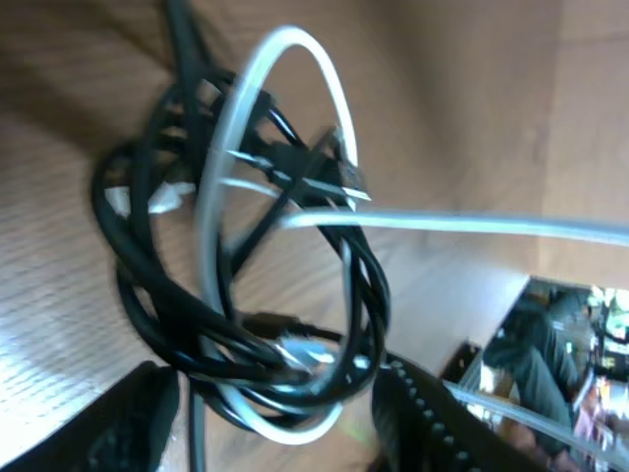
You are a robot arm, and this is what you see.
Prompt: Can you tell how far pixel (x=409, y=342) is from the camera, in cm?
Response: 41.0 centimetres or so.

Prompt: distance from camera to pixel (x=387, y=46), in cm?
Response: Estimated at 29.0 centimetres.

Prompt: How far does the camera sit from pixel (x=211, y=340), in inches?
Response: Approximately 3.7 inches.

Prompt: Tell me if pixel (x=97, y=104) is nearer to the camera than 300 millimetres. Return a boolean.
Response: True

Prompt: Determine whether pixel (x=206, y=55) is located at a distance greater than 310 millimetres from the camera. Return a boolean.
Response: False

